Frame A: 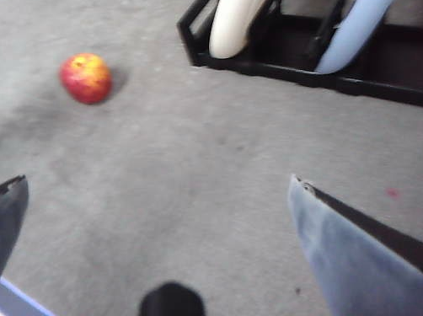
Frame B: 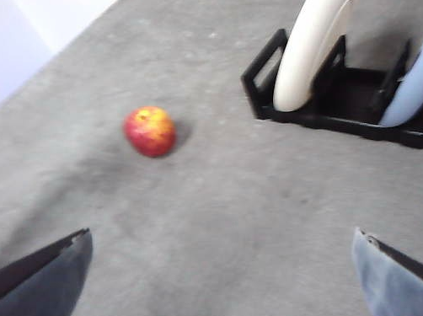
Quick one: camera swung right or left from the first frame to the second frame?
left
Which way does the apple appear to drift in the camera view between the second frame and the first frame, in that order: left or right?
left
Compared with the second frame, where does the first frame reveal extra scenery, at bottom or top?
bottom
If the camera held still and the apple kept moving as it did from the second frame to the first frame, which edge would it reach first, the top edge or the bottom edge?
the top edge
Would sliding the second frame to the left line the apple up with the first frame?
yes
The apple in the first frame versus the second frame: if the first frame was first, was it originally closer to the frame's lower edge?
no
